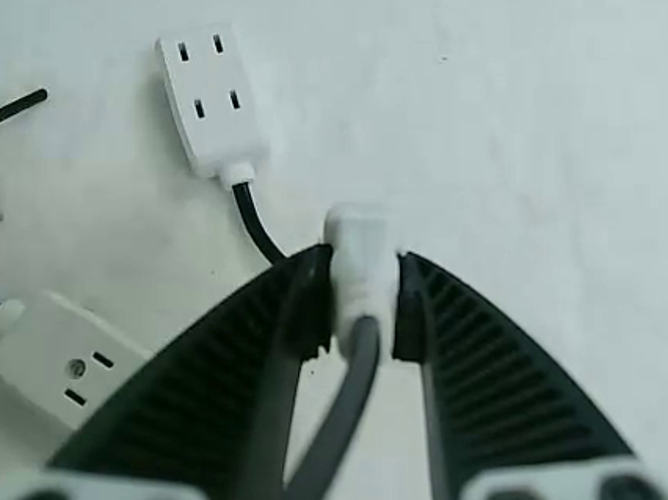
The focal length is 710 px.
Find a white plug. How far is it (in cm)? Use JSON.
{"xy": [356, 237], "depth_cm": 13.5}
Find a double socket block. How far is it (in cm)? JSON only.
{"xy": [209, 102], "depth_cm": 23.8}
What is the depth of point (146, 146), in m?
0.254
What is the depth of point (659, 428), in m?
0.224
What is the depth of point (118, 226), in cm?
24.2
